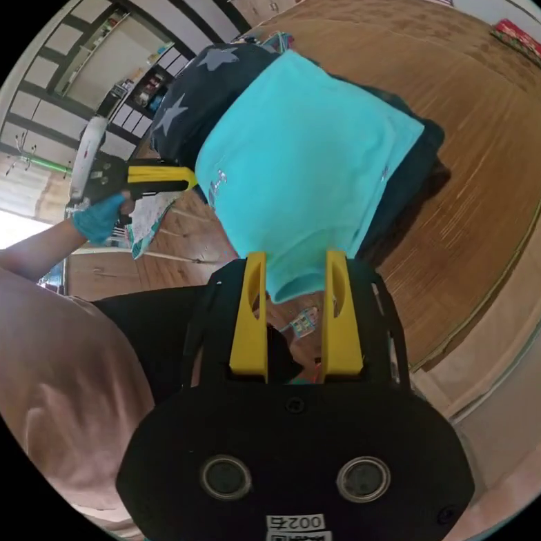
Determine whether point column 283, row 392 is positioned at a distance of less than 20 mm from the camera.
Nope.
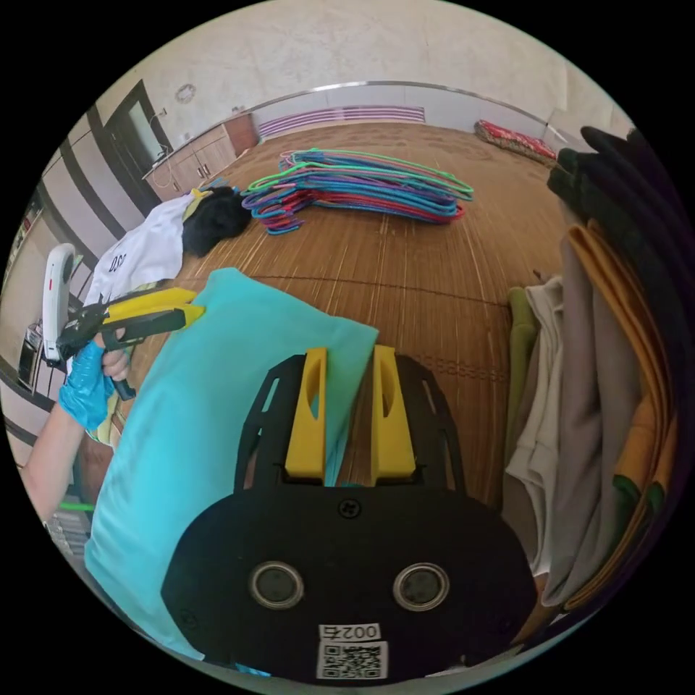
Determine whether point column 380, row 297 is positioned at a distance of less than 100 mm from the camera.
Nope.
